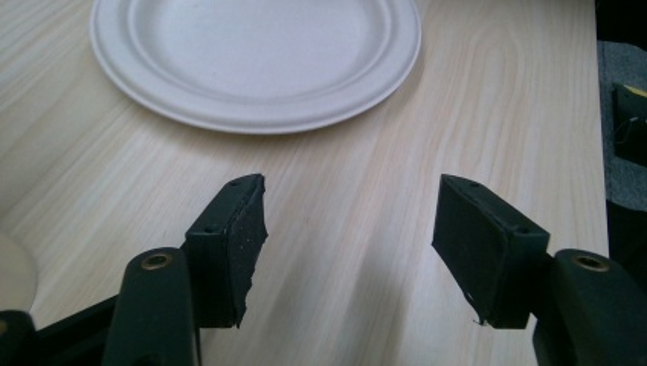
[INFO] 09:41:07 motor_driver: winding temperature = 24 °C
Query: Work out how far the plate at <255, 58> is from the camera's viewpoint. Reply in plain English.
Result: Looks like 17.6 centimeters.
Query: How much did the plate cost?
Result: Can't tell from the photo
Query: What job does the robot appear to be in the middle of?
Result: Possibly reaching toward a plate
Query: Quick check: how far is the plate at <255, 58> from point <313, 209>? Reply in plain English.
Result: Roughly 9.2 centimeters.
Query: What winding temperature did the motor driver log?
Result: The motor driver logged a winding temperature of 24 °C.
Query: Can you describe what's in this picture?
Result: Two black gripper fingers are held open over a light wood-grain table, with a round whitish plate in front of them.
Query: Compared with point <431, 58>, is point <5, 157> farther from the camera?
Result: No
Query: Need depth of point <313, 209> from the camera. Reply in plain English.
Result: Close to 13.8 centimeters.
